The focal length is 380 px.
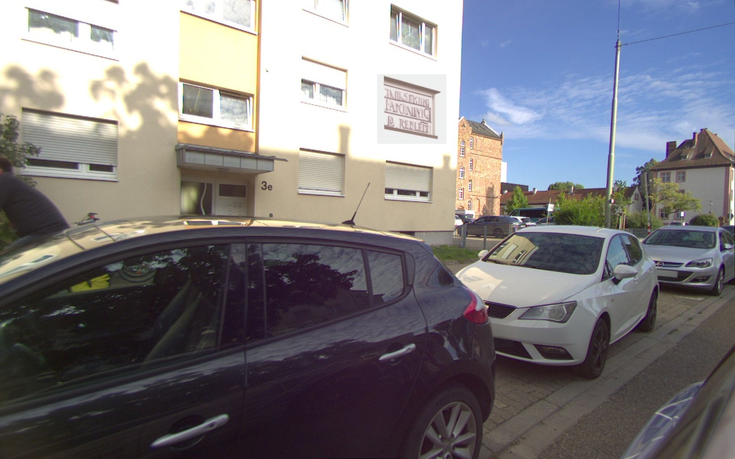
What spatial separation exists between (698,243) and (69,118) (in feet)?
48.2

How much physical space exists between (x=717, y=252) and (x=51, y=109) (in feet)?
49.1

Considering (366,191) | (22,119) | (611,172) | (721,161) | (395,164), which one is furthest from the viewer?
(721,161)

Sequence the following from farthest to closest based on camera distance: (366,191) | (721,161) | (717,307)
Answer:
(721,161) > (366,191) > (717,307)

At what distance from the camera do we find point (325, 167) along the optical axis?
12548mm

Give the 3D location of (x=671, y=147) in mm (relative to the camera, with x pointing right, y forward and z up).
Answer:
(59250, 72911, 14389)

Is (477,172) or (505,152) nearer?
(477,172)

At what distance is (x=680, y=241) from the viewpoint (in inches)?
408

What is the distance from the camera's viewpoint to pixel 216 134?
420 inches

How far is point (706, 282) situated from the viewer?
26.5 feet

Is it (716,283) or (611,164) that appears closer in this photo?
(716,283)

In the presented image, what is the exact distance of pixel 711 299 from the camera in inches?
298

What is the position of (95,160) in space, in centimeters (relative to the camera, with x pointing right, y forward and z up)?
(-628, 891, 147)

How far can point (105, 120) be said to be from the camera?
9.03m

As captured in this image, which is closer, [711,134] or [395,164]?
[395,164]

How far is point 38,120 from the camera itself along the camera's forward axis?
8.30 metres

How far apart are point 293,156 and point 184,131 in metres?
3.07

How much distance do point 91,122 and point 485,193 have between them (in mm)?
71657

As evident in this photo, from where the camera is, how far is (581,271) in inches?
162

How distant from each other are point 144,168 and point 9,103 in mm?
2695

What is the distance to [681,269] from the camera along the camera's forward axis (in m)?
8.24

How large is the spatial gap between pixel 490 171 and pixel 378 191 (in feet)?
217

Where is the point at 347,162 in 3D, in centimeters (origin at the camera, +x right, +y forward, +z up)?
(-52, 1290, 204)
